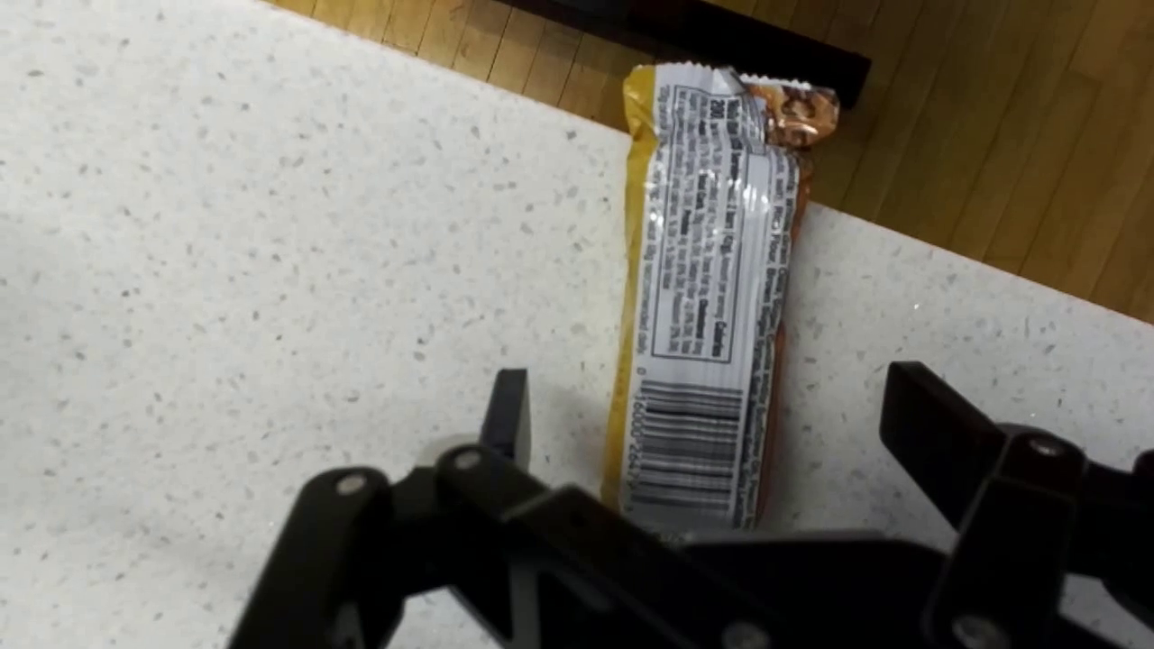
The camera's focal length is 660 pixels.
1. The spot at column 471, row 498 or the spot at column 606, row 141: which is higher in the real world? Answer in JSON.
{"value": "spot at column 471, row 498"}
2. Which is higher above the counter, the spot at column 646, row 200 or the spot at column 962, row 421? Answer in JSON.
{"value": "spot at column 962, row 421"}
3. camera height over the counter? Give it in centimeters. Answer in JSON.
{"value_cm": 18.6}
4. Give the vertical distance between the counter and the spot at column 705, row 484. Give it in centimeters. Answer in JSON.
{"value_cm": 2.6}
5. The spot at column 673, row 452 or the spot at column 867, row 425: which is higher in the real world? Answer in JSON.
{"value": "spot at column 673, row 452"}
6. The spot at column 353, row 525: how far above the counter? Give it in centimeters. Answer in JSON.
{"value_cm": 9.6}
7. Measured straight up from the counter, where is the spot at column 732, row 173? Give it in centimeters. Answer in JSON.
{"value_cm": 2.5}
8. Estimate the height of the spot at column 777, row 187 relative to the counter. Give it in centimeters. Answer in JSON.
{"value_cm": 2.6}
